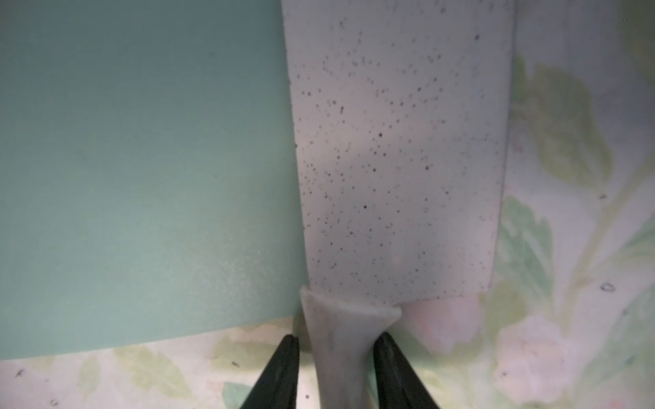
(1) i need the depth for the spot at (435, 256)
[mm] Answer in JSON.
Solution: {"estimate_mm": 87}
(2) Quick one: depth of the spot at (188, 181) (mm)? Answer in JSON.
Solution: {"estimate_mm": 81}
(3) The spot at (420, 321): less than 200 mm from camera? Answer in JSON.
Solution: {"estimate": true}
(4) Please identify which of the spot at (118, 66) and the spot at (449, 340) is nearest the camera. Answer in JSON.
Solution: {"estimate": "spot at (118, 66)"}
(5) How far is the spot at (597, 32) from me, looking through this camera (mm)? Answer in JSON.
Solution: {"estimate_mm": 71}
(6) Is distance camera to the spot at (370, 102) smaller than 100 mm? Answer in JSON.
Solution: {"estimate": true}
